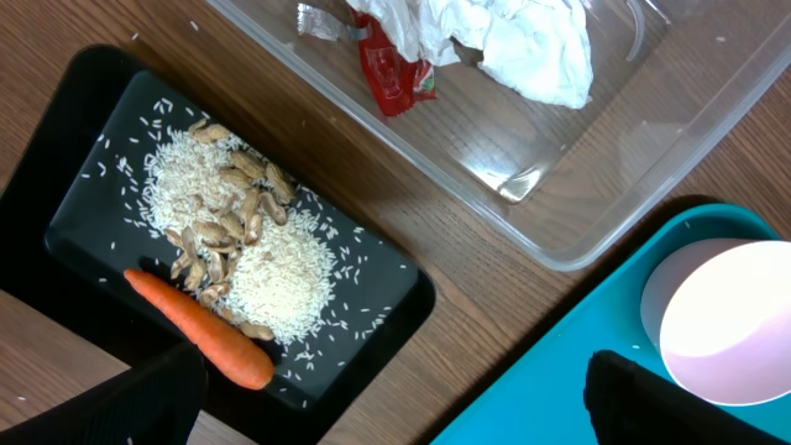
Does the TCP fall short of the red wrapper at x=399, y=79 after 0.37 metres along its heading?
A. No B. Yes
A.
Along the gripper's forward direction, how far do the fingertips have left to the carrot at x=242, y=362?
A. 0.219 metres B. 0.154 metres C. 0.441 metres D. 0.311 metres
B.
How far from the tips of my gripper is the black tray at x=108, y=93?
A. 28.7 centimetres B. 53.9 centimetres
A.
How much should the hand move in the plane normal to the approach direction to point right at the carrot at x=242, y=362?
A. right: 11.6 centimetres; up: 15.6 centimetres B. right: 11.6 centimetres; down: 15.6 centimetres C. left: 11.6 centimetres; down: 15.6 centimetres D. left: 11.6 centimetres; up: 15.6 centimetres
C.
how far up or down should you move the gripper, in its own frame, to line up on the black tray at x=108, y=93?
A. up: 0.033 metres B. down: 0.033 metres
A.
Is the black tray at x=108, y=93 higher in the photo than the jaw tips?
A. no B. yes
B.
